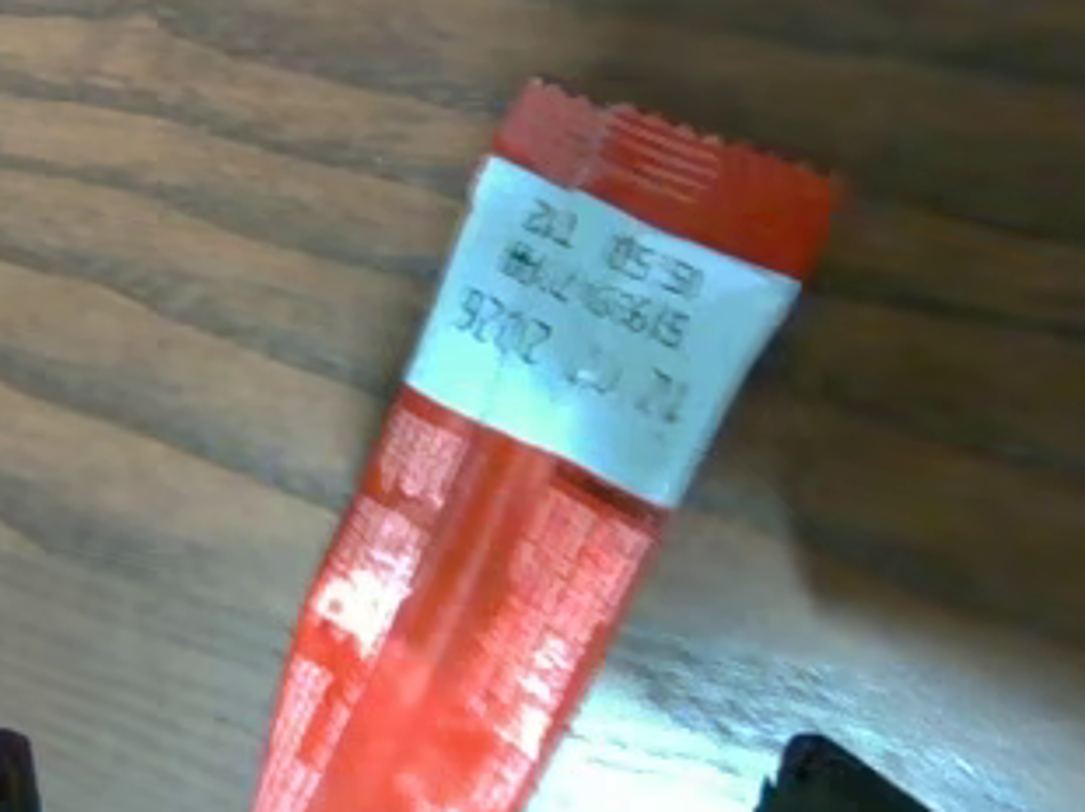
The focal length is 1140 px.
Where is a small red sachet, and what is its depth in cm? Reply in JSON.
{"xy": [642, 236], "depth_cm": 11.1}
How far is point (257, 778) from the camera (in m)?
0.143
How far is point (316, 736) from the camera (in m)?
0.132
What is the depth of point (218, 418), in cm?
13.9
